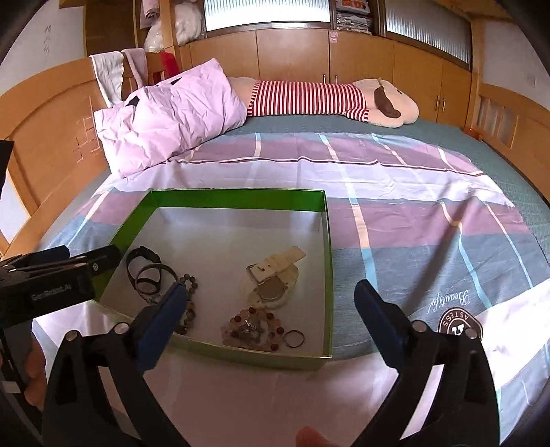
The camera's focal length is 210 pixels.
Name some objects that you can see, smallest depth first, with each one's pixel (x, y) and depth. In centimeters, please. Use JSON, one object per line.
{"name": "red beaded bracelet", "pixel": [253, 328], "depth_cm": 20.9}
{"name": "dark beaded bracelet", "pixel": [190, 315], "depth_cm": 22.6}
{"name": "beige wristwatch", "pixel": [268, 284], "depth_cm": 24.0}
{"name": "black ring", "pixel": [150, 297], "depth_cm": 24.4}
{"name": "black ring", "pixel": [143, 251], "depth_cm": 27.6}
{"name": "green box", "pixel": [286, 199], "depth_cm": 29.2}
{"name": "pink pillow", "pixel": [167, 120], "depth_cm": 54.1}
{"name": "striped plush dog", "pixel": [377, 102], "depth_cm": 74.0}

